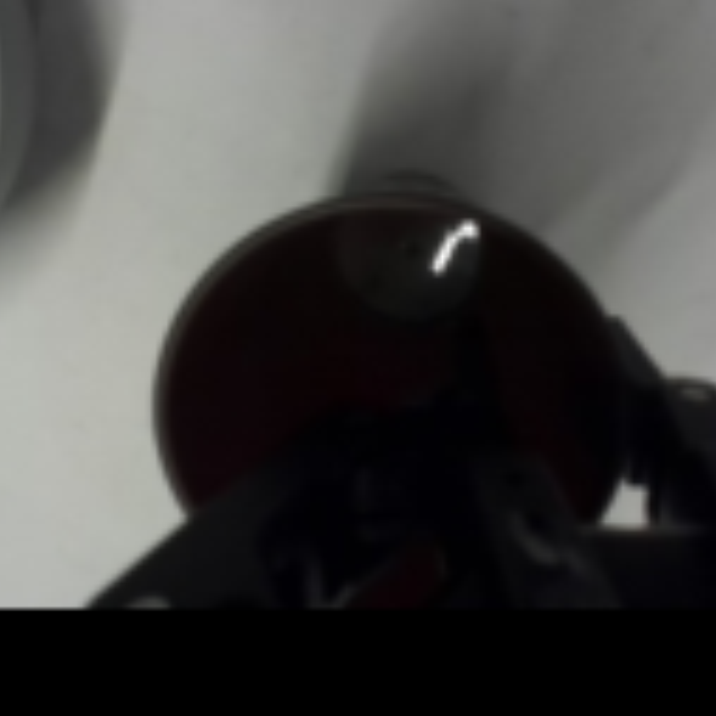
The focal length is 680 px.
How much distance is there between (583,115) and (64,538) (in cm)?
27.1

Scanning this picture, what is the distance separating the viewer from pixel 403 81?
0.742 ft

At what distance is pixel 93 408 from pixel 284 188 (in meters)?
0.119

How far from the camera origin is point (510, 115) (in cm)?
22.8

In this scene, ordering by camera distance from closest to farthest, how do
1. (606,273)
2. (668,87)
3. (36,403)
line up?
(668,87)
(606,273)
(36,403)

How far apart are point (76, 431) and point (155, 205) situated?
3.96 inches

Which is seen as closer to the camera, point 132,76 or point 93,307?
point 132,76

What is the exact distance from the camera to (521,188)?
238mm

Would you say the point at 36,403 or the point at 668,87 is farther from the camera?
the point at 36,403

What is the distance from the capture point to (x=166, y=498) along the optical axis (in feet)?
0.990

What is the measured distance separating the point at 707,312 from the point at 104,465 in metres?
0.248

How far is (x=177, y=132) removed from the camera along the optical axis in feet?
0.787

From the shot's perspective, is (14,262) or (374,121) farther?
(14,262)

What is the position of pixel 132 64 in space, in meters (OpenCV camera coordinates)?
(-0.078, -0.101, 0.232)

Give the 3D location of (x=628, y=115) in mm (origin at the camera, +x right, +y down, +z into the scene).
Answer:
(96, -86, 225)

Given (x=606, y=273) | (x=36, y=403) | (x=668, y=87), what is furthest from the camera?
(x=36, y=403)

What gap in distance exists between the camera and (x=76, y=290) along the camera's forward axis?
0.876 feet

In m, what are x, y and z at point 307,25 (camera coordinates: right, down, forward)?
(-0.018, -0.113, 0.221)

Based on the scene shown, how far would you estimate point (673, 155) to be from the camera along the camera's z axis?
0.229 metres

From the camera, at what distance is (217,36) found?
22.5cm

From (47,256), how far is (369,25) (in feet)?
0.477

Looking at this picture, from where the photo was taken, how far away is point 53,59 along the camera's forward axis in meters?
0.233
